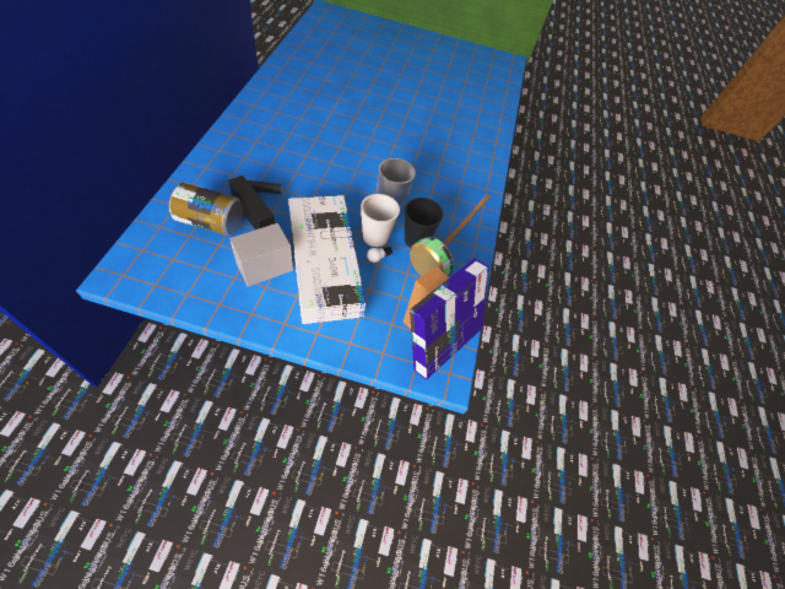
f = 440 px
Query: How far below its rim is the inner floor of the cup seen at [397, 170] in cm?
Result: 9.8
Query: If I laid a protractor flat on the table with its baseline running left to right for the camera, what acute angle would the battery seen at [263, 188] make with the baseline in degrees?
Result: 1
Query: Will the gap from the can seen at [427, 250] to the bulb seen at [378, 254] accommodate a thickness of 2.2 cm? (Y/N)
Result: Y.
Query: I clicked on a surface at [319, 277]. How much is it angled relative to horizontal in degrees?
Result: 0
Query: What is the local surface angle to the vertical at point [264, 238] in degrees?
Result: 90
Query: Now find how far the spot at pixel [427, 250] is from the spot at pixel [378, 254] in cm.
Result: 10.2
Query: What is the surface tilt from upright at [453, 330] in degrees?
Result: 17
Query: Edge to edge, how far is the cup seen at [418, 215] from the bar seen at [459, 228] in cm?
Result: 2.1
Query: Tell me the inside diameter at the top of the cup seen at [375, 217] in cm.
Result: 6.5
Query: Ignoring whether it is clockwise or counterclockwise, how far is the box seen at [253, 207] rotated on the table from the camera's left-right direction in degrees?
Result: 53
